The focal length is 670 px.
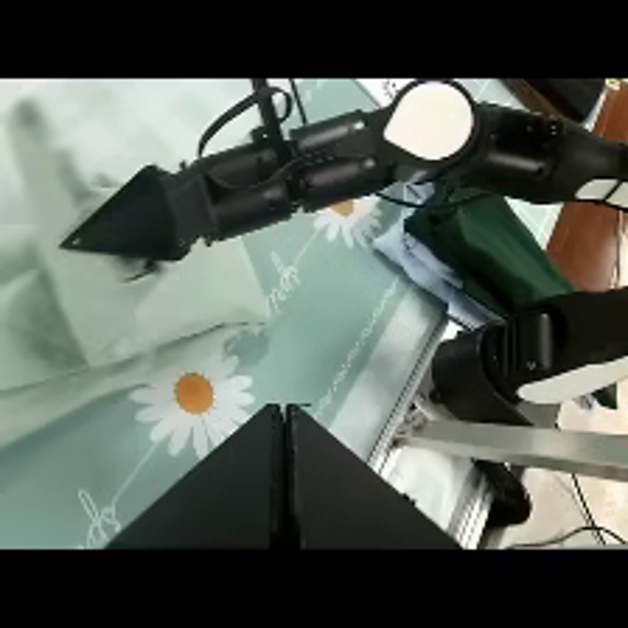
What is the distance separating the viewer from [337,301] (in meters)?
0.736

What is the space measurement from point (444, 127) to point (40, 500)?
0.398 metres

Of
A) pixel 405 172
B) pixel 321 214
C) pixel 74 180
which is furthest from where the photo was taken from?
pixel 321 214

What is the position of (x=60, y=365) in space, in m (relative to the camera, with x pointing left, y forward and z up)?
(0.190, 0.552, -0.034)

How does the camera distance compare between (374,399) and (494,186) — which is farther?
(374,399)

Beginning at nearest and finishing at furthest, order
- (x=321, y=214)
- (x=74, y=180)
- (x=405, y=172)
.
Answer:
1. (x=405, y=172)
2. (x=74, y=180)
3. (x=321, y=214)

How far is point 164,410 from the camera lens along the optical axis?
1.925 feet

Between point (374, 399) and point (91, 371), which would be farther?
point (374, 399)

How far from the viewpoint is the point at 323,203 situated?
482 mm

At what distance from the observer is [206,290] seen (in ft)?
2.134

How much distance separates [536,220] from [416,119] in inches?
23.93

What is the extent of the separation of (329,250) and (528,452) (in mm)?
337

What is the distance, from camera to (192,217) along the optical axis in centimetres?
48.5

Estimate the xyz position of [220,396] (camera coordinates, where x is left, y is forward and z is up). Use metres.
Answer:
(0.066, 0.620, -0.066)

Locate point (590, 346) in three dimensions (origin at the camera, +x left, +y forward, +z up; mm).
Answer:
(-246, 556, -18)

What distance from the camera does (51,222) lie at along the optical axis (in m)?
0.590

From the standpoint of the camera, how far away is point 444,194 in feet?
2.673

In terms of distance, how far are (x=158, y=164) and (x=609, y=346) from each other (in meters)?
0.447

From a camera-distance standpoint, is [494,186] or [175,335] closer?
[494,186]

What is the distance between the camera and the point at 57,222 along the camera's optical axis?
23.35 inches

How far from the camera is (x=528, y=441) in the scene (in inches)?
20.38

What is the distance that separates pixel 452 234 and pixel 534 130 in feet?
0.939

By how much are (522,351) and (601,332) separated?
0.082 meters
